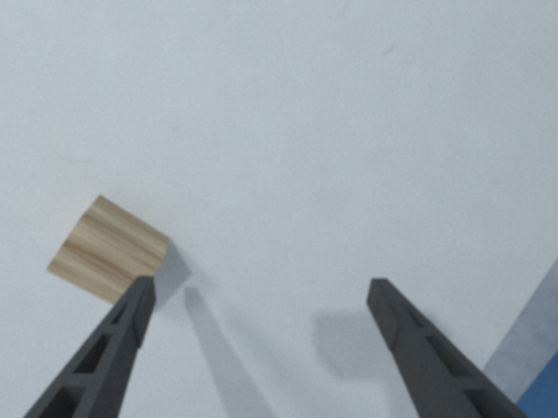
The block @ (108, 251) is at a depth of 0.13 m.
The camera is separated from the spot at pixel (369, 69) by 0.13 m.
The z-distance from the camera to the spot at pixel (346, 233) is 0.16 m.
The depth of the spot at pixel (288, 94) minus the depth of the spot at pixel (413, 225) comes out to -0.04 m.
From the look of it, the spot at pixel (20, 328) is 0.16 m from the camera.
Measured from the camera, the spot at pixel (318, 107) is 0.13 m away.
